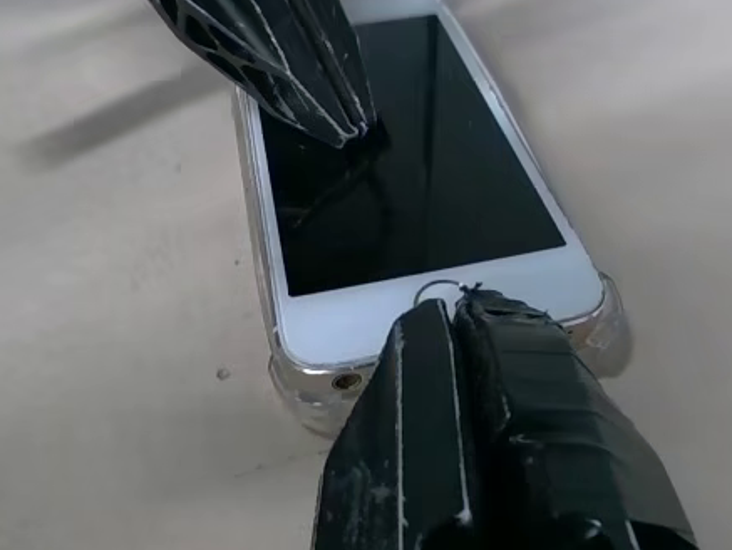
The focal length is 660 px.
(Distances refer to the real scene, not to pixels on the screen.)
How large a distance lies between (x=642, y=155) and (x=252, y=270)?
8.6cm

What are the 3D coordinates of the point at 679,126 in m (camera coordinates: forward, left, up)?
(0.146, -0.071, 0.033)

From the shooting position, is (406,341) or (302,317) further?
(302,317)

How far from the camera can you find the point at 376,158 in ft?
0.43

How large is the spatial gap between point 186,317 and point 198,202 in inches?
1.08

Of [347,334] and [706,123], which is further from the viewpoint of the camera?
[706,123]

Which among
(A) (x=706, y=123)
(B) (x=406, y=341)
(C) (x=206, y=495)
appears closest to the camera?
(B) (x=406, y=341)

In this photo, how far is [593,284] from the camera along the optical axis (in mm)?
111

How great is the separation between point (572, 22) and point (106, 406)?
5.75 inches

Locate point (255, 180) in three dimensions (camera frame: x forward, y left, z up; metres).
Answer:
(0.129, 0.021, 0.018)

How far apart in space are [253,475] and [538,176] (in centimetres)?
7.6

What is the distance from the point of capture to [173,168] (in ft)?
0.47

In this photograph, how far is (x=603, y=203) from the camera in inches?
5.19

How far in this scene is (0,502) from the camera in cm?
10.5

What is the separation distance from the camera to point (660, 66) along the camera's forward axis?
6.30 inches

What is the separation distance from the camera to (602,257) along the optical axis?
0.405 feet

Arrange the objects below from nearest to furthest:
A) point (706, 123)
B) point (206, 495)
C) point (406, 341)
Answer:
point (406, 341)
point (206, 495)
point (706, 123)

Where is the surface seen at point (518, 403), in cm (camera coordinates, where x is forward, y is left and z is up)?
(6.5, -1.5, -1.3)

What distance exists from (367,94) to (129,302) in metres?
0.06

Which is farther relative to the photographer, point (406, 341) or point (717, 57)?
point (717, 57)

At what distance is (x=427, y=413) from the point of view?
65 mm

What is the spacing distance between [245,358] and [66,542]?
3.9 cm

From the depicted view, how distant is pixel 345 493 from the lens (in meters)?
0.06
